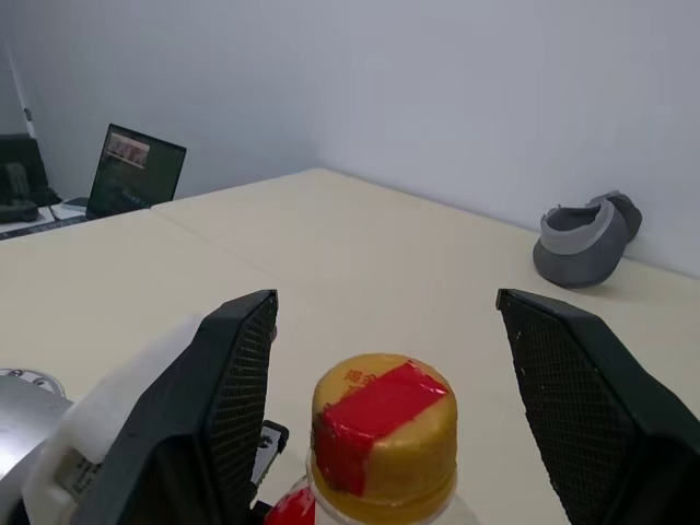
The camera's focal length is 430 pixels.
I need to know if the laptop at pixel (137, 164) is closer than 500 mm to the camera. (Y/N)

N

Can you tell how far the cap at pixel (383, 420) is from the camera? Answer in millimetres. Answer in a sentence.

The distance between the lens and the cap at pixel (383, 420) is 80 mm.

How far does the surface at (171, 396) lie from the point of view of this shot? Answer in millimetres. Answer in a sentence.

The distance between the lens and the surface at (171, 396) is 62 mm.

